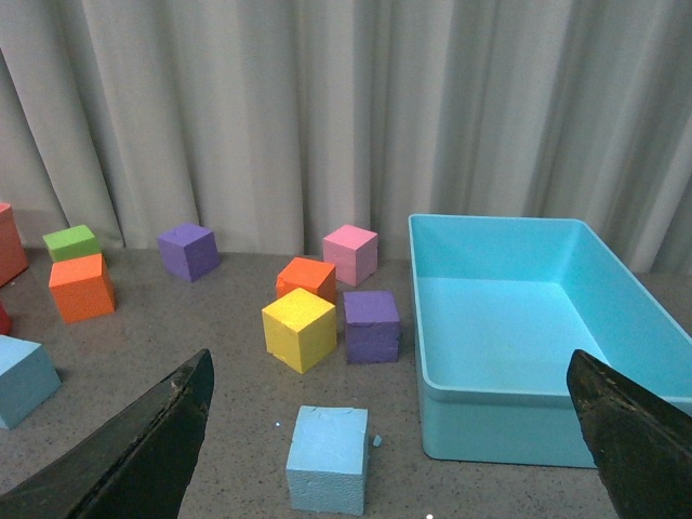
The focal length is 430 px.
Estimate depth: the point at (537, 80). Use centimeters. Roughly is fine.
That's 57 cm.
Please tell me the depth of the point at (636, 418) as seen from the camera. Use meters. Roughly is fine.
It's about 0.08 m away.
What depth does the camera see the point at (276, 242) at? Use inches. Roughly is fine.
Approximately 28 in.
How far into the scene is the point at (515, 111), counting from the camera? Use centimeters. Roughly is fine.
It's roughly 61 cm from the lens.
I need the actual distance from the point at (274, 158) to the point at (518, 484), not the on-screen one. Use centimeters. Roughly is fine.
Straight line: 51 cm.
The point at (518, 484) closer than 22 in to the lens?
Yes
